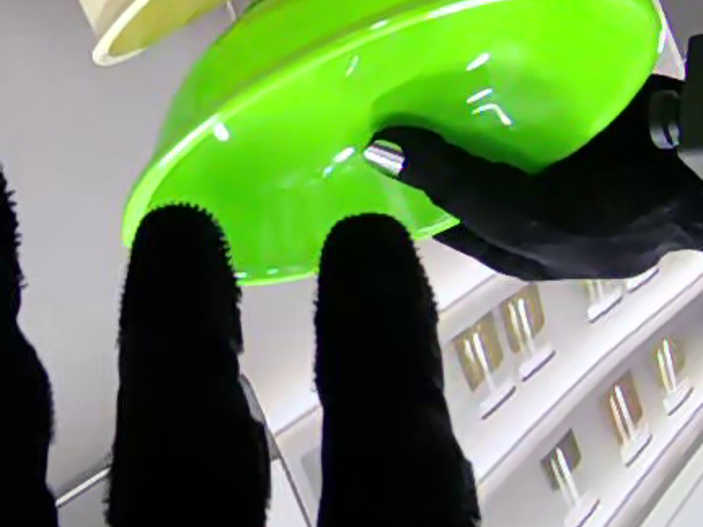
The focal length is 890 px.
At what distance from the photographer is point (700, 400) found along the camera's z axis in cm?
92.8

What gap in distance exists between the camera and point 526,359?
75.7cm

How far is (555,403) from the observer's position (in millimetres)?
781

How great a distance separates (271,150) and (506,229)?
93 mm

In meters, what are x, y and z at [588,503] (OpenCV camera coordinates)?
(0.180, 0.192, 0.809)

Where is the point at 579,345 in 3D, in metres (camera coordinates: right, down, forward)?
(0.176, 0.064, 0.805)

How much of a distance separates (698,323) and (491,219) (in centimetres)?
63.1

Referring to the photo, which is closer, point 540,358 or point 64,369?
point 64,369

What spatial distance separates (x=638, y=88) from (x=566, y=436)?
514 mm

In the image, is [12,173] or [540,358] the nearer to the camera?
[12,173]

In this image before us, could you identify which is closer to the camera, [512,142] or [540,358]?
[512,142]

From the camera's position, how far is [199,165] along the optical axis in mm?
289

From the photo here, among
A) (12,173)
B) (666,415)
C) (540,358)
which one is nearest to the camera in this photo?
(12,173)

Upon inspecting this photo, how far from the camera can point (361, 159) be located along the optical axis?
36.5 centimetres

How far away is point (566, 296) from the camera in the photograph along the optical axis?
800mm

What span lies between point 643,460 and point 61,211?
1.952 feet

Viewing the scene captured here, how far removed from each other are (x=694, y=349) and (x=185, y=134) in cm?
76.1

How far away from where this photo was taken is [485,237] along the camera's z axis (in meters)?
0.367

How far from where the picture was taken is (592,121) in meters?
0.335

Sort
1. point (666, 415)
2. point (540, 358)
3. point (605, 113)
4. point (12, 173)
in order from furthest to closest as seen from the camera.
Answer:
1. point (666, 415)
2. point (540, 358)
3. point (12, 173)
4. point (605, 113)

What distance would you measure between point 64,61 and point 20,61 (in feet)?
0.082

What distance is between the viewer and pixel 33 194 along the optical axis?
1.463 ft

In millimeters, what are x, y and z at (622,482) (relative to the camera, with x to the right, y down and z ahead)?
(214, 180, 842)
